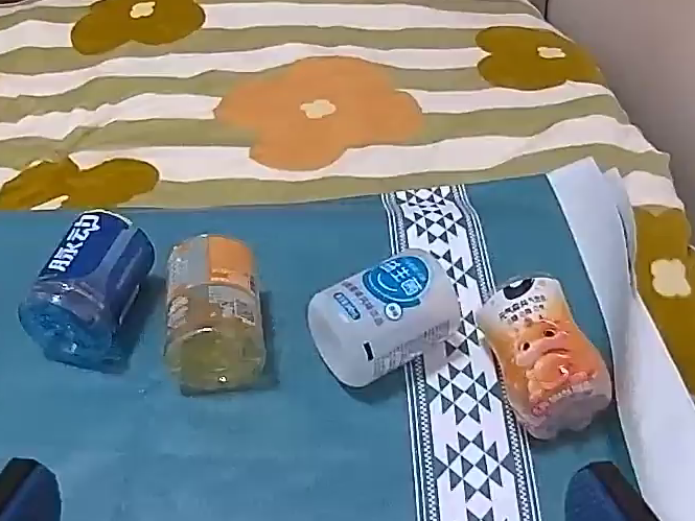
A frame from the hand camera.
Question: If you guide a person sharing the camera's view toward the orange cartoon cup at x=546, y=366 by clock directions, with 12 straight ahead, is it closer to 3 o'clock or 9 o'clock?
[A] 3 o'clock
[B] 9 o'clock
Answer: A

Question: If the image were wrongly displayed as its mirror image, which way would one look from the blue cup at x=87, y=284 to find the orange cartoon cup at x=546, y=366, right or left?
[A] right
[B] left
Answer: B

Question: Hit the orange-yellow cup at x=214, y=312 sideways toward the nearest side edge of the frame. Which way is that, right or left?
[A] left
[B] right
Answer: A

